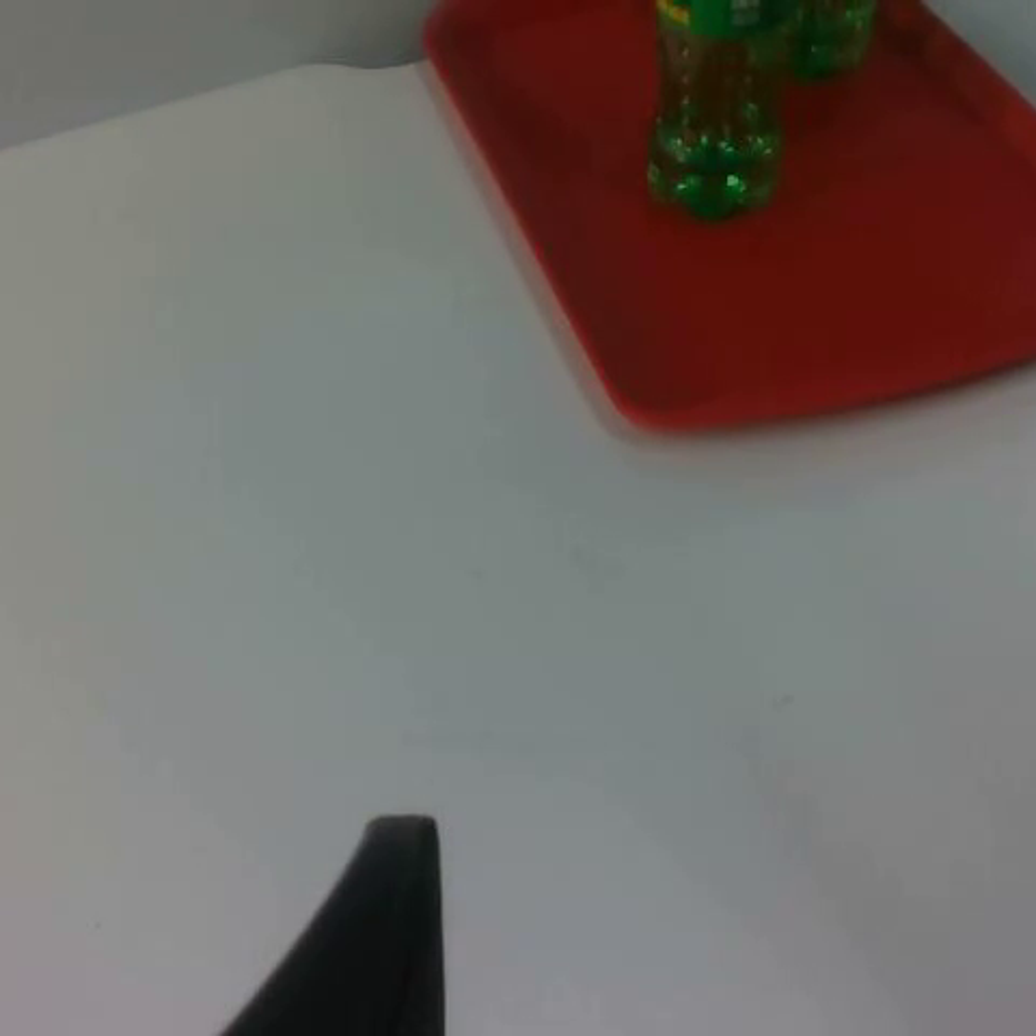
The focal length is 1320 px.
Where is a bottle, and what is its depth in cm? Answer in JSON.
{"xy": [721, 48], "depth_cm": 55.7}
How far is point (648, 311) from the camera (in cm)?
58.8
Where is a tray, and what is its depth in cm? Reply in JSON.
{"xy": [937, 242], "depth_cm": 60.3}
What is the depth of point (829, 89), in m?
0.69
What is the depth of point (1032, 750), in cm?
44.1
